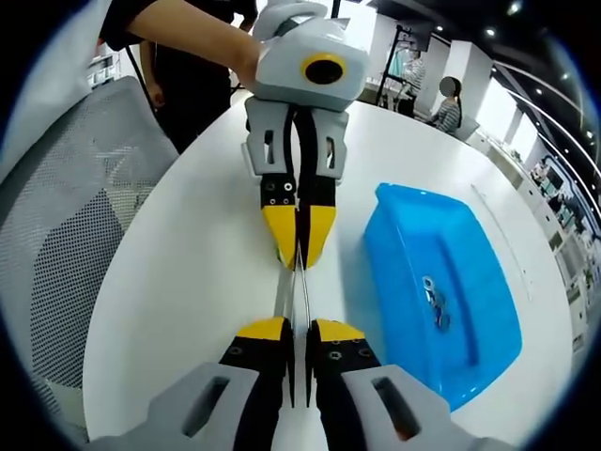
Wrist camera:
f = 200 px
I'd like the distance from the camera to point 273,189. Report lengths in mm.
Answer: 128 mm
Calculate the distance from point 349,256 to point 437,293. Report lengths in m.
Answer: 0.091 m
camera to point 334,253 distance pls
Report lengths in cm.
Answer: 16.4 cm
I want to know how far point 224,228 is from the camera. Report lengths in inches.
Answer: 6.5 in
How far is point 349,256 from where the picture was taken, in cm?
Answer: 16.3 cm
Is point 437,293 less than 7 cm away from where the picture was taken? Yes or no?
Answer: No
